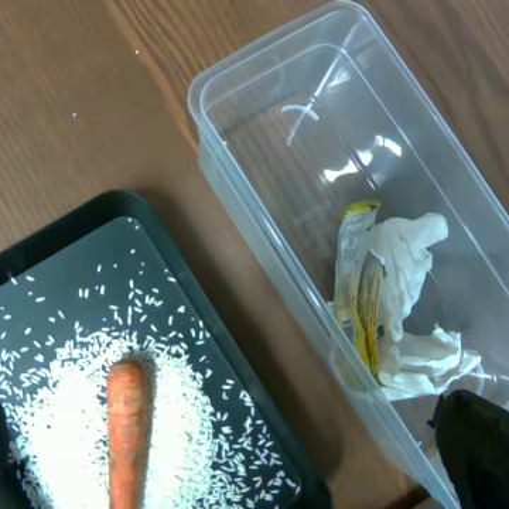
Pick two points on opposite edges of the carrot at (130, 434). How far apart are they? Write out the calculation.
Real span ≈ 2.6 cm
Endpoints: (109, 434), (147, 434)
Apparent span = 147 - 109 = 38 px
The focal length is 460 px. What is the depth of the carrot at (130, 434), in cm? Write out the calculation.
Distance from the camera = focal length * real span / apparent span = 460 * 2.6 / 38 = 31.5 cm
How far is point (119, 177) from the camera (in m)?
0.355
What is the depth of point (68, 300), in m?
0.336
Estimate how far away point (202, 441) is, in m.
0.335
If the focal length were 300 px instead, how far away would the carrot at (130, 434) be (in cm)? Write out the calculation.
Distance from the camera = focal length * real span / apparent span = 300 * 2.6 / 38 = 20.5 cm
